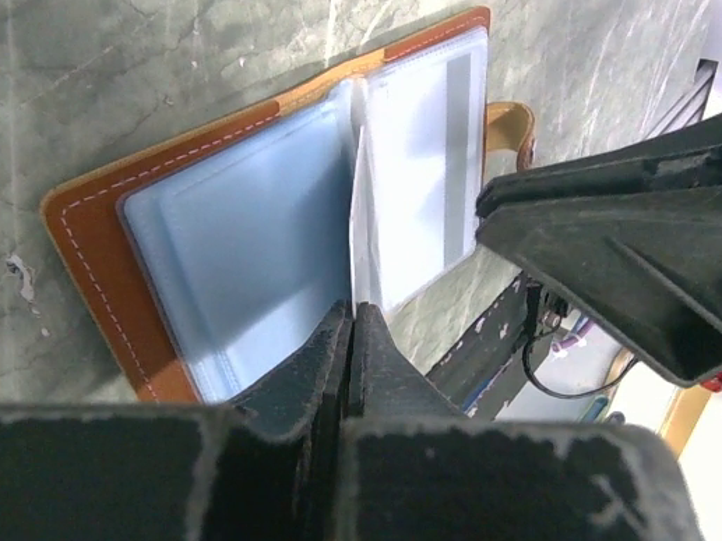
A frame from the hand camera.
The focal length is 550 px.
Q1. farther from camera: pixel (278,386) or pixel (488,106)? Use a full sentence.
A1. From the camera's viewpoint, the farther of pixel (278,386) and pixel (488,106) is pixel (488,106).

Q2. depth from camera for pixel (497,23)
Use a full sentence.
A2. The z-distance from the camera to pixel (497,23) is 20.4 centimeters.

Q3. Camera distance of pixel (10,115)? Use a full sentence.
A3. Pixel (10,115) has a depth from the camera of 9.7 centimeters.

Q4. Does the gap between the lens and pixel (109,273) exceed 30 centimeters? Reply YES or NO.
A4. NO

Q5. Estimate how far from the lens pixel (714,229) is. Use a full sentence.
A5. The distance from the camera to pixel (714,229) is 14.0 centimeters.

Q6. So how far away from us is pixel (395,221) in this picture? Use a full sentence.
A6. In camera coordinates, pixel (395,221) has a depth of 18.7 centimeters.

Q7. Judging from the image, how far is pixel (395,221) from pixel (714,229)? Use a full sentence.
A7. The straight-line distance between pixel (395,221) and pixel (714,229) is 9.4 centimeters.

